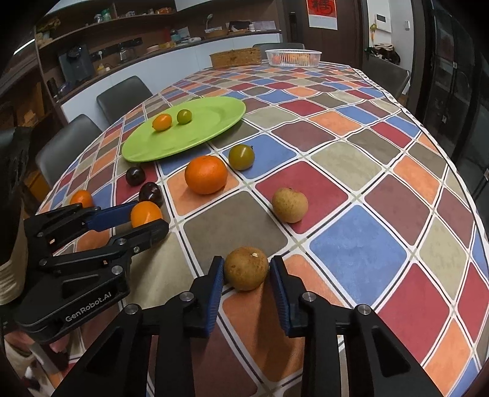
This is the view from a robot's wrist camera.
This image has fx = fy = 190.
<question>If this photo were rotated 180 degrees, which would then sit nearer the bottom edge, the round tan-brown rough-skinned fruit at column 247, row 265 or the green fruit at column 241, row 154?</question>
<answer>The green fruit</answer>
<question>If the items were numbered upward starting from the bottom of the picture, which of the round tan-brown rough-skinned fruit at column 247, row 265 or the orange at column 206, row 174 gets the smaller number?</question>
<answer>The round tan-brown rough-skinned fruit</answer>
